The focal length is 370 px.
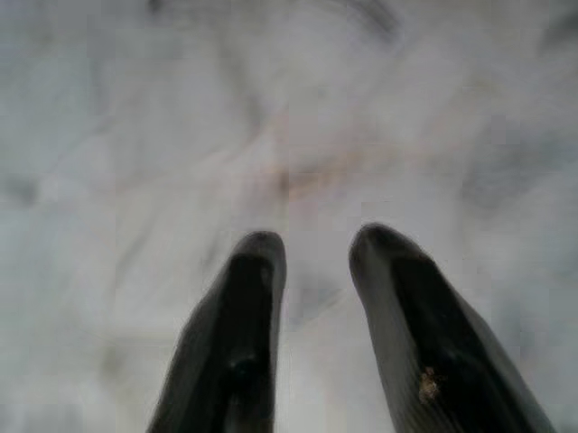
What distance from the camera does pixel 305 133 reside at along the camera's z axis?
832 millimetres

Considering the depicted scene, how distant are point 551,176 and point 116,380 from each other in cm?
103.2

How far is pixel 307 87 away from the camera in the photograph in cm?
85.8

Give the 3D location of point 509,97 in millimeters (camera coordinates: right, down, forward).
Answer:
(481, -268, 810)

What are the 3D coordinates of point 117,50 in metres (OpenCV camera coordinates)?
(-0.463, -0.441, 0.957)

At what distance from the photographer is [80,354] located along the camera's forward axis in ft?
2.614

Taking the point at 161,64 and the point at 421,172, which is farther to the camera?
the point at 161,64

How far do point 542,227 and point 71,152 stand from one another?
110.6 cm

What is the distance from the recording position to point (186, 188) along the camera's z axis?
32.69 inches

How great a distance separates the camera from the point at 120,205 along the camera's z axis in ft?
2.763

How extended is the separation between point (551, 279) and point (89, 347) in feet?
3.338

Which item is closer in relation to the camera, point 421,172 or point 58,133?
point 421,172

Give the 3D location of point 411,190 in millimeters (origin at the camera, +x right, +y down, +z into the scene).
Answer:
(255, -59, 793)

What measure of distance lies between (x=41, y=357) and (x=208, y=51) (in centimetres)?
81.2

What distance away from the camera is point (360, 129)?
2.701 feet

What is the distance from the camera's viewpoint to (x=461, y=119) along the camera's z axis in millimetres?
811

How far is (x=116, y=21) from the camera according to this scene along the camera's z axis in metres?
0.989

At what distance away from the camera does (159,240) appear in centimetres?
81.2

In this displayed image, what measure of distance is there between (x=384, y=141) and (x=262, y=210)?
31.1 cm

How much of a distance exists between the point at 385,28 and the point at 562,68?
1.315 ft
